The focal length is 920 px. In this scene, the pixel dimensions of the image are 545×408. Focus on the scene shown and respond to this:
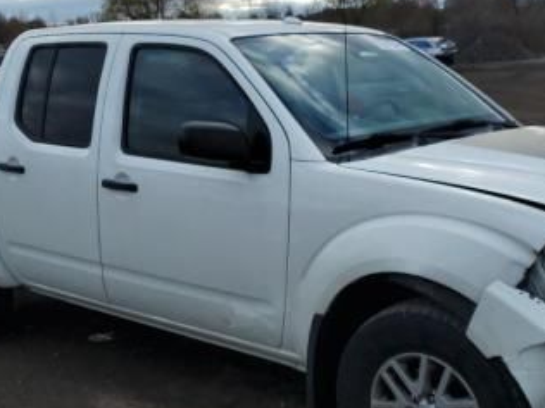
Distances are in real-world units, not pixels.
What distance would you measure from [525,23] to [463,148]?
215ft

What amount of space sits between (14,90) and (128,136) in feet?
3.70

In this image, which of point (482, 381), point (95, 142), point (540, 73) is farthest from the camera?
point (540, 73)

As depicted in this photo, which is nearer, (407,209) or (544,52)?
(407,209)

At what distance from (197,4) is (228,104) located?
196 feet

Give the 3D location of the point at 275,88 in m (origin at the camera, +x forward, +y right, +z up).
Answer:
(4.14, 0.01, 0.52)

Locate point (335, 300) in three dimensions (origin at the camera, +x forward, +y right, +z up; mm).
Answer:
(3749, 260, -398)

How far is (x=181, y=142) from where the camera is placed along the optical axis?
396 cm

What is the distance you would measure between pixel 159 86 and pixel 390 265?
1.73m

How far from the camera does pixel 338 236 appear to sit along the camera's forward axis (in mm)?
3719

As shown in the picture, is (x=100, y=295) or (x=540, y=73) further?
(x=540, y=73)

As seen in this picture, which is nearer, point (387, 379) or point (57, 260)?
point (387, 379)

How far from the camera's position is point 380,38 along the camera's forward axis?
16.9 feet

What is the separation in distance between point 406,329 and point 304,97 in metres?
1.25

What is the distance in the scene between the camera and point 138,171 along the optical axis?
4538 millimetres

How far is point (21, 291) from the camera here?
24.2ft

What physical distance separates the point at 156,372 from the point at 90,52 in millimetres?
1863

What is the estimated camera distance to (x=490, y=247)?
3.18m

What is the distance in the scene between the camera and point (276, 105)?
405 centimetres

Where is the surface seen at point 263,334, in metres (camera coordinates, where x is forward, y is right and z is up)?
(4.13, -0.04, -0.59)

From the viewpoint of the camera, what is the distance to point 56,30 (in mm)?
5305

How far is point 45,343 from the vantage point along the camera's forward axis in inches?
237

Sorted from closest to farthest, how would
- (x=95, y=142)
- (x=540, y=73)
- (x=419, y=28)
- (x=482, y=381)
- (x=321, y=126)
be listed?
(x=482, y=381)
(x=321, y=126)
(x=95, y=142)
(x=540, y=73)
(x=419, y=28)
